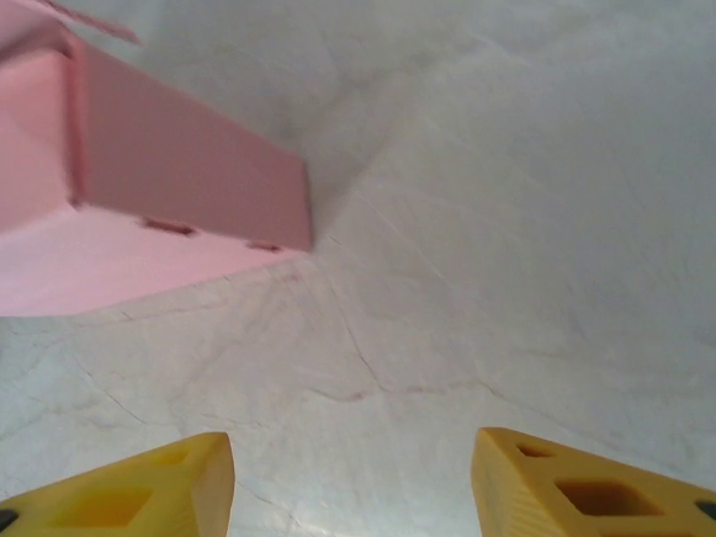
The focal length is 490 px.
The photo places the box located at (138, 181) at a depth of 0.119 m.
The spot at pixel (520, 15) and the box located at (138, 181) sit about 0.141 m from each other.
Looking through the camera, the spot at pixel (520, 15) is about 0.172 m away.
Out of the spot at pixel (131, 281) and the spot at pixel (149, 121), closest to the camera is the spot at pixel (149, 121).
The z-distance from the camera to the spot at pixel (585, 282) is 0.155 m.
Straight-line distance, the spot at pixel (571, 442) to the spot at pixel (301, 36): 0.189 m.
